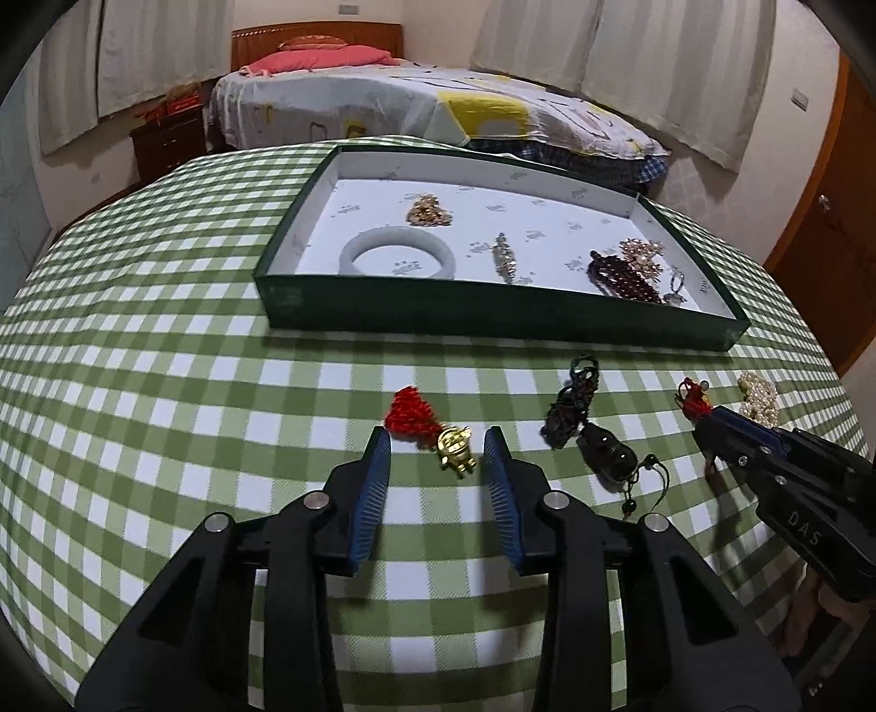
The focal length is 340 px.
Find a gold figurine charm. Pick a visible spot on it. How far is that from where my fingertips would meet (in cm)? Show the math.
Where the fingertips would meet: at (437, 441), depth ≈ 13.1 cm
Gold figurine charm: at (454, 448), depth ≈ 12.8 cm
Ahead = object depth - fingertip depth = 12.8 - 13.1 = -0.3 cm
Right of the fingertips ≈ 0.7 cm
Down from the fingertips ≈ 0.2 cm
Distance = √(ahead² + right² + down²) = √((-0.3)² + 0.7² + 0.2²) = 0.8 cm
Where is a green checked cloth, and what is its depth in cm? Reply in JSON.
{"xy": [153, 404], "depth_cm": 12.0}
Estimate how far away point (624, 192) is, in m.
0.307
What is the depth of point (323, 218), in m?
0.233
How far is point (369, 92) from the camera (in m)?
0.499
